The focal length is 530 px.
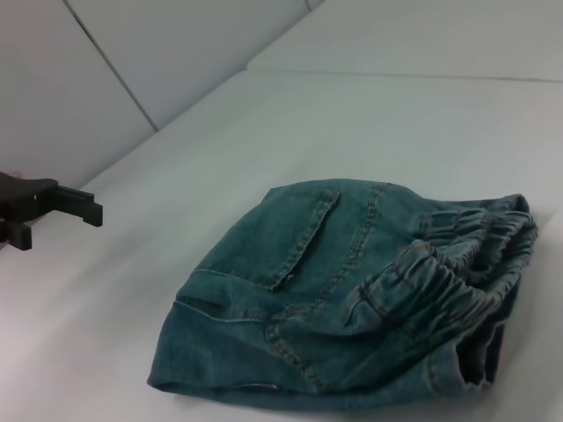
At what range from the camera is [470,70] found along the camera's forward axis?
59.7cm

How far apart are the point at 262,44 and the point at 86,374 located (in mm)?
738

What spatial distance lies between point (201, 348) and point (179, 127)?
1.960 ft

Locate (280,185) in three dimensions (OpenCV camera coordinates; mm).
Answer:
(-8, -31, 602)

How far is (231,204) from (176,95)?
1.417 ft

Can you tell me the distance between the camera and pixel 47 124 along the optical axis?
2.827ft

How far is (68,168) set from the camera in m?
0.90

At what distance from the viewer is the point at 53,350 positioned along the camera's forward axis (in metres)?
0.56

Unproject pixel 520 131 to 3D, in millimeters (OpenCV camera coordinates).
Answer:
(205, -71, 472)

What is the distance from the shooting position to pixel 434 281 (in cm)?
28.1

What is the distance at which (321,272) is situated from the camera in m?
0.41

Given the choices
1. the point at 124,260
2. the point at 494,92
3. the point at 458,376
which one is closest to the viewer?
the point at 458,376

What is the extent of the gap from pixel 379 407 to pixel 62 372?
34.3 centimetres

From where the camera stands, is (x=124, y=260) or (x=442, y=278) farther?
(x=124, y=260)

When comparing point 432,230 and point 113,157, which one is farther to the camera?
point 113,157

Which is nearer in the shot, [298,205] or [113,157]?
[298,205]

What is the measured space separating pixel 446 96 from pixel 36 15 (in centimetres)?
62.2

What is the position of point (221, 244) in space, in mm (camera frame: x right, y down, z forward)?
(-58, 29, 467)

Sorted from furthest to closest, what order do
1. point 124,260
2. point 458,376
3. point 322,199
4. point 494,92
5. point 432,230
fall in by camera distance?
point 124,260 → point 494,92 → point 322,199 → point 432,230 → point 458,376

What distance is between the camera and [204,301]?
41.2 cm

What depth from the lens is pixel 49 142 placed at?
34.33 inches

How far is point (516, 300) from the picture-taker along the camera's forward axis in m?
0.34

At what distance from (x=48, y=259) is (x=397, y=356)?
0.59 m
